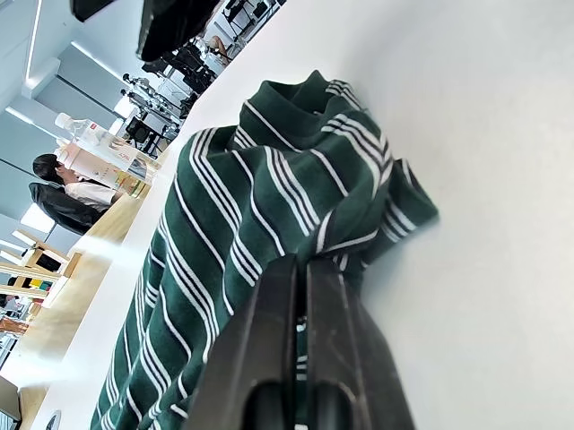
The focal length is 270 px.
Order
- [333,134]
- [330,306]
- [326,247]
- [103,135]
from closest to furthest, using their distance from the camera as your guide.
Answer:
[330,306] < [326,247] < [333,134] < [103,135]

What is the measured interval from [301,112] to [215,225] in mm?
80

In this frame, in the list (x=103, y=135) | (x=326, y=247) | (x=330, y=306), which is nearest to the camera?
(x=330, y=306)

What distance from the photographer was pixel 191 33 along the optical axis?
0.435 ft

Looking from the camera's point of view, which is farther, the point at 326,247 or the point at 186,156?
the point at 186,156

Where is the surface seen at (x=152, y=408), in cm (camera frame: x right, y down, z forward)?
(-6.7, 8.3, 12.9)

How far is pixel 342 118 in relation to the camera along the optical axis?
0.128 metres

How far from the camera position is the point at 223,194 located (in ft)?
0.427

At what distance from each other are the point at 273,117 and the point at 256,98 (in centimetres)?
2.0

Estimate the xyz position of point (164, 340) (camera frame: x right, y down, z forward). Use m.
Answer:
(-0.063, 0.052, 0.133)

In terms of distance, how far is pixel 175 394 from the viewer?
125 millimetres

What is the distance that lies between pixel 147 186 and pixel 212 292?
665 millimetres

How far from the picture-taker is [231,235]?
128 millimetres

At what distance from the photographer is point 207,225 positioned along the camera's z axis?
13.0cm

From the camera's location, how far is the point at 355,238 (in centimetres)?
9.2

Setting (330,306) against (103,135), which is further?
(103,135)

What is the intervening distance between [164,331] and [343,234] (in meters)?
0.102

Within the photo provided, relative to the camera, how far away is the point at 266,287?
0.232 ft

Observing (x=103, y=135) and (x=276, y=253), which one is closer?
(x=276, y=253)

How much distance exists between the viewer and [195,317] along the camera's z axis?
5.14 inches

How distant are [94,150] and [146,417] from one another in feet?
2.174

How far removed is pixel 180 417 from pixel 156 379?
0.026 m

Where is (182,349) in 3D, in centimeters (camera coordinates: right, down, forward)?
(-5.4, 5.6, 13.2)
